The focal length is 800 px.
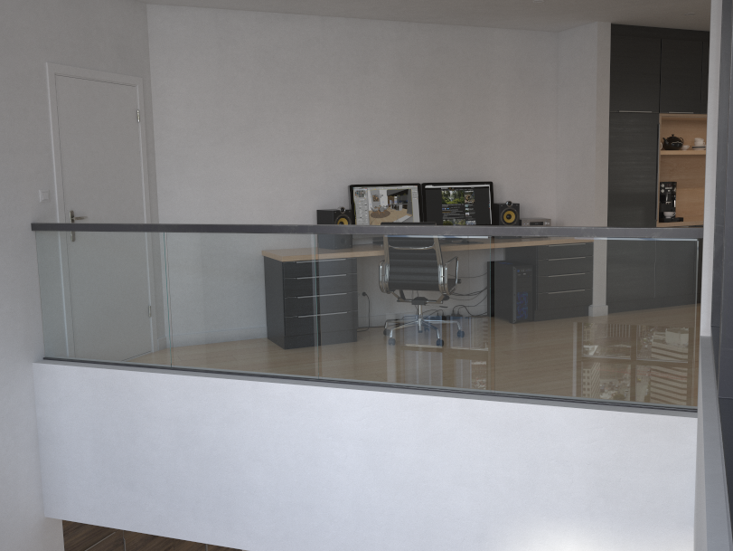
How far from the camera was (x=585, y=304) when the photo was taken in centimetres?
399

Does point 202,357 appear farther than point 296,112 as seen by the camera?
No

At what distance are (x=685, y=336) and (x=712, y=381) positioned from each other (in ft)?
3.15

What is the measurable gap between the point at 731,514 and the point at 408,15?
5.85 metres

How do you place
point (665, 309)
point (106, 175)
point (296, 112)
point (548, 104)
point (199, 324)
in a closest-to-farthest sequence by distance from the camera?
1. point (665, 309)
2. point (199, 324)
3. point (106, 175)
4. point (296, 112)
5. point (548, 104)

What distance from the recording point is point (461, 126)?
742 centimetres

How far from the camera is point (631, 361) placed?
3.94 meters

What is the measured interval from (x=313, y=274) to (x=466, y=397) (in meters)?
1.11

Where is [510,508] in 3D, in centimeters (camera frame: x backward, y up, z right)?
(-417, -122, 75)

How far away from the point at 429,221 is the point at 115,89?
2871mm

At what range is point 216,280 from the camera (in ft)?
15.8

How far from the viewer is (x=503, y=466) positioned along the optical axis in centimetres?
415

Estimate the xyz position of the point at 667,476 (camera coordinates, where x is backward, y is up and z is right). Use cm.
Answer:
(-384, -98, 147)

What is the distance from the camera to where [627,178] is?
7.49 m

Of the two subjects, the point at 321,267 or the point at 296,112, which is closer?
the point at 321,267

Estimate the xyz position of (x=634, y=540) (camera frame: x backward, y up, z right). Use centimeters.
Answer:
(-394, -132, 134)

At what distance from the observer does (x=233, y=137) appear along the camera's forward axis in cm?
663

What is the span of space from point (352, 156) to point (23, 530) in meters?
3.85

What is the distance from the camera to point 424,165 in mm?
7318

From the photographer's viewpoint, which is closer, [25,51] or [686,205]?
[25,51]

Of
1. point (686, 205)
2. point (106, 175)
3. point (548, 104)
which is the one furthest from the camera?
point (686, 205)

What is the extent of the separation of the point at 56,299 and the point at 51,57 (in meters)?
1.60

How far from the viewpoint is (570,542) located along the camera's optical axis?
4.07 metres
